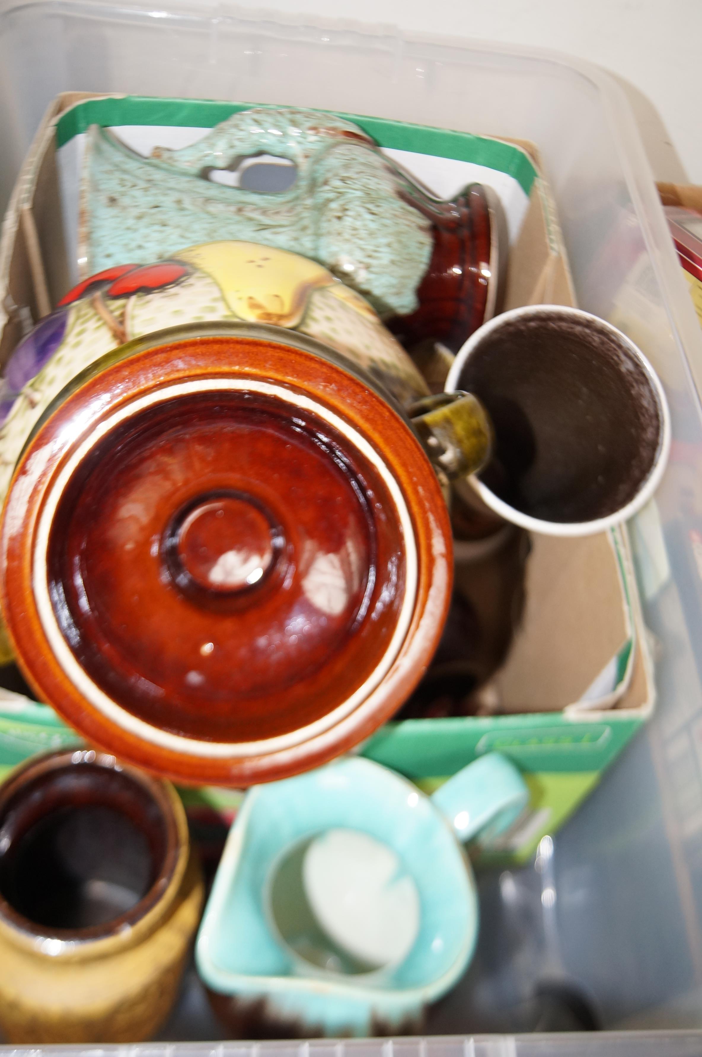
How far does the camera sit from the turquoise ceramic jug (centimeters)?

The turquoise ceramic jug sits about 33.1 cm away.

Please report the distance between the lens and pixel (156,511). [centimeters]

I'd say 26.7 cm.

Depth of pixel (67,509) from the viewer (centimeters)?

Close to 26.0 cm.

how about pixel (271,436), is it farther than 20 cm from the camera
Write 1 for yes and 0 for no.

1

Estimate depth: pixel (699,707). [centimeters]

Looks like 32.1 cm.

